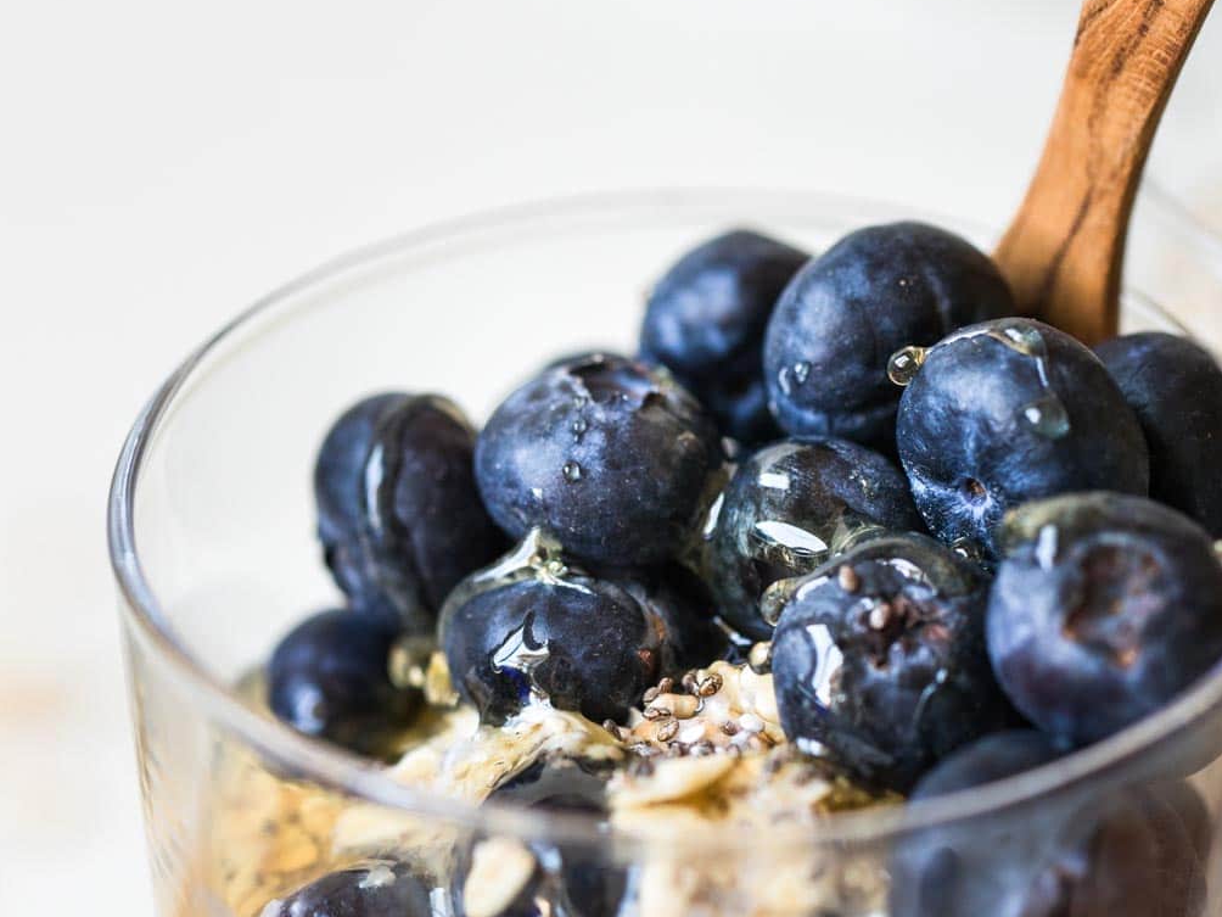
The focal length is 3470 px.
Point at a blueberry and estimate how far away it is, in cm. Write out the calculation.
Pixel: (1052, 888)
Edges: (891, 877), (1203, 896)
Size in pixels = √((1203 - 891)² + (896 - 877)²) = 313 px
True size ≈ 1.9 cm
Distance = focal length · true size / size in pixels = 3470 · 1.9 / 313 = 21.1 cm
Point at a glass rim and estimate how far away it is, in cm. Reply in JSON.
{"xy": [589, 827], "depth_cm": 20.4}
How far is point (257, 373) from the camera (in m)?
0.253
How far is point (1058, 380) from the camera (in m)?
0.220
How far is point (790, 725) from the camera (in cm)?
21.9
